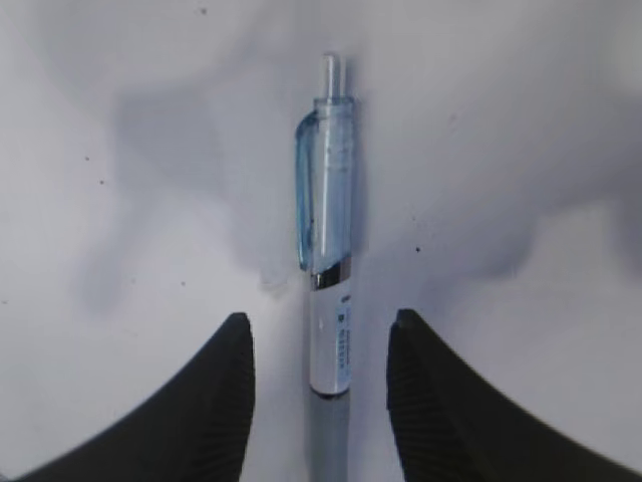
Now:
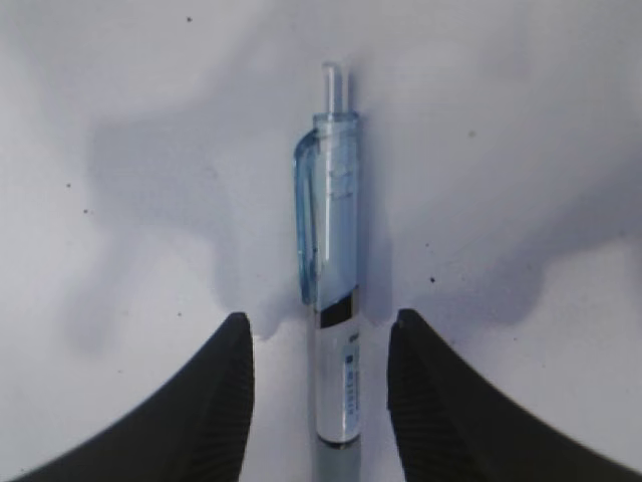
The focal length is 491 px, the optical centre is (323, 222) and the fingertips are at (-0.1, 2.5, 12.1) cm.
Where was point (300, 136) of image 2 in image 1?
[301, 117]
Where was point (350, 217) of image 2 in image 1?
[345, 190]
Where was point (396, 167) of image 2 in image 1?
[387, 146]
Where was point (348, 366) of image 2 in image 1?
[340, 324]
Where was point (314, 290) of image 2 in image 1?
[310, 257]
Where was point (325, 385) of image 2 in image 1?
[319, 341]
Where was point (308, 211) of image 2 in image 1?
[307, 186]
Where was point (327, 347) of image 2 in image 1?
[321, 307]
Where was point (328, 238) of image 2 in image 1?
[325, 208]
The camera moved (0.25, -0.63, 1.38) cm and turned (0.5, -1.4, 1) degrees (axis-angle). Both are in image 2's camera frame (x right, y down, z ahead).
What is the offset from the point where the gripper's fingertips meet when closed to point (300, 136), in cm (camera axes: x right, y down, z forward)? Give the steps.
Same point in image 1: (301, 117)
Lens distortion: small
Corrected for the turn = (301, 117) rotated by (-0.5, 1.4, -1) degrees = (311, 122)
Parallax in y = 122 - 136 = -14 px
Pixels from centre = 122 - 222 = -100 px
Depth = (focal length * move down - pixels from centre * move ahead) / parallax = (491 * (-0.63) - (-100) * 1.38) / (-14) = (-309.33 - (-138)) / (-14) = -171.33 / (-14) = 12.2 cm
Right of the camera = (x - centre x) * depth / focal length = (300 - 323) * 12.2 / 491 = -0.6 cm
Down from the camera = (y - centre y) * depth / focal length = (136 - 222) * 12.2 / 491 = -2.1 cm
Offset = (right, down, depth) - fingertips = (-0.6, -2.1, 12.2) - (-0.1, 2.5, 12.1) = (-0.5, -4.6, 0.1) cm
Between the fingers? no
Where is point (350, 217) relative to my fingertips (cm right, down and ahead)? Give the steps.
Same point in image 1: (345, 190)
Lens distortion: small
Corrected for the turn = (345, 190) rotated by (-0.5, 1.4, -1) degrees = (356, 194)
Parallax in y = 194 - 217 = -23 px
Pixels from centre = 194 - 222 = -28 px
Depth = (focal length * move down - pixels from centre * move ahead) / parallax = (491 * (-0.63) - (-28) * 1.38) / (-23) = (-309.33 - (-38.64)) / (-23) = -270.69 / (-23) = 11.8 cm
Right of the camera = (x - centre x) * depth / focal length = (350 - 323) * 11.8 / 491 = 0.6 cm
Down from the camera = (y - centre y) * depth / focal length = (217 - 222) * 11.8 / 491 = -0.1 cm
Offset = (right, down, depth) - fingertips = (0.6, -0.1, 11.8) - (-0.1, 2.5, 12.1) = (0.7, -2.6, -0.3) cm
Between the fingers? no
